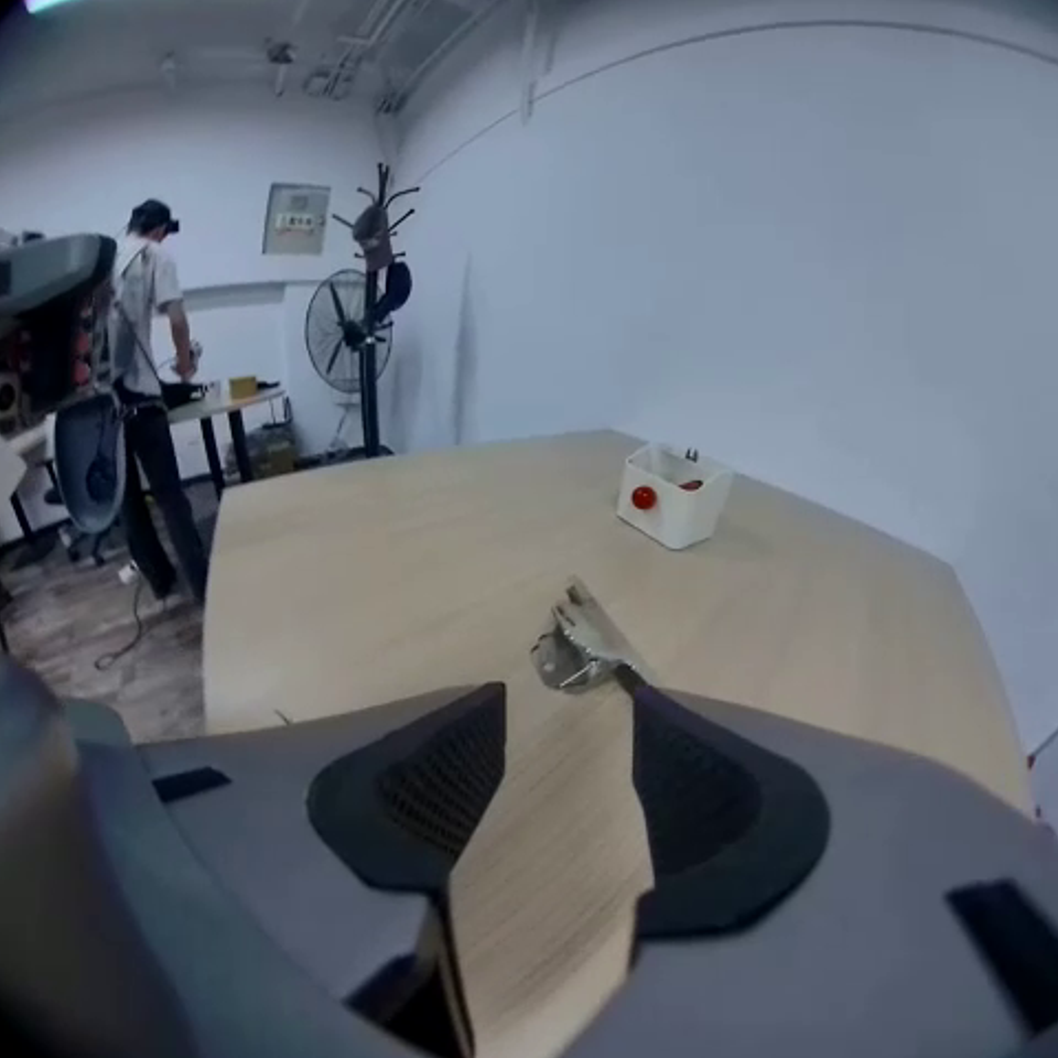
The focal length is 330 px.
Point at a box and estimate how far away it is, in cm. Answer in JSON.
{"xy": [673, 494], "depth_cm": 40.0}
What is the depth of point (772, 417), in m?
0.74
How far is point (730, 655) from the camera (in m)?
0.27
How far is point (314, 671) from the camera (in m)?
0.20
